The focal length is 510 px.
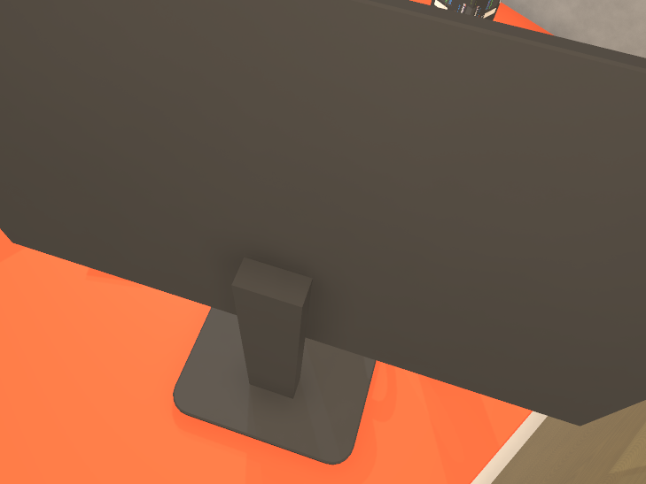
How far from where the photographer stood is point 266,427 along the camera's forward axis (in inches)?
23.12

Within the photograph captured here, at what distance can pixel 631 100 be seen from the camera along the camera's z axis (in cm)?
19.1

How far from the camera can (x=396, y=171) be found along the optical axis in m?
0.262

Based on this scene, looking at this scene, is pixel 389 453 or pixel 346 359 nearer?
pixel 389 453

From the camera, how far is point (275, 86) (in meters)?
0.238

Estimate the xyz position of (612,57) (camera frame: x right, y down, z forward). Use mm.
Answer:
(102, -65, 182)

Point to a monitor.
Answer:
(333,184)

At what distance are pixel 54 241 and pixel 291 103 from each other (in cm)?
35.0

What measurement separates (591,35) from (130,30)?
0.970m

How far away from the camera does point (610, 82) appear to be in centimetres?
18.8

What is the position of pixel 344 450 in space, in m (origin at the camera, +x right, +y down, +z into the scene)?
(0.024, 0.235, 0.581)

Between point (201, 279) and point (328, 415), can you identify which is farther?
point (328, 415)

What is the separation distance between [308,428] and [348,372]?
0.082 meters

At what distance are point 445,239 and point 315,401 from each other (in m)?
0.371

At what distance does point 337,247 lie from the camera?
0.342m

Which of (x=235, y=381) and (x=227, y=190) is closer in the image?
(x=227, y=190)

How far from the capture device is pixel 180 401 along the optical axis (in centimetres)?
59.5

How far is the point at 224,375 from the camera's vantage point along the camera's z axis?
2.014 feet
